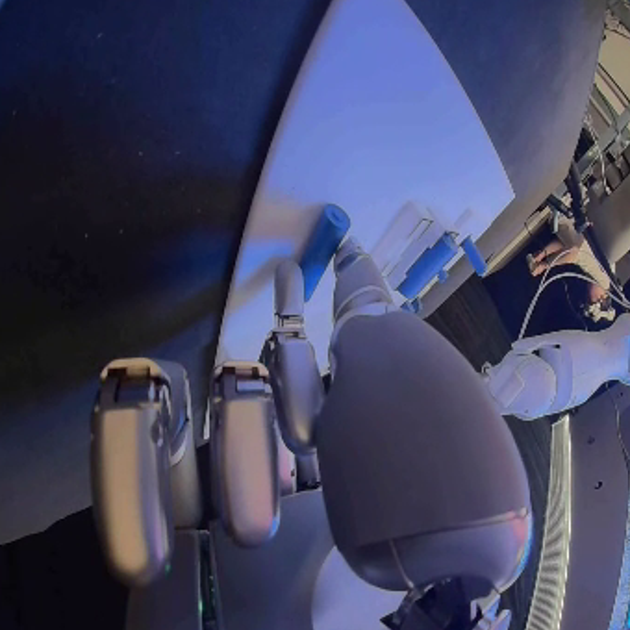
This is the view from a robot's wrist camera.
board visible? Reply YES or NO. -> YES
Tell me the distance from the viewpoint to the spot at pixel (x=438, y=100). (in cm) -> around 9.6 cm
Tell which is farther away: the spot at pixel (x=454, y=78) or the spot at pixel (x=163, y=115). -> the spot at pixel (x=454, y=78)
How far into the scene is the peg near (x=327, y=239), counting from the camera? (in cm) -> around 11.7 cm
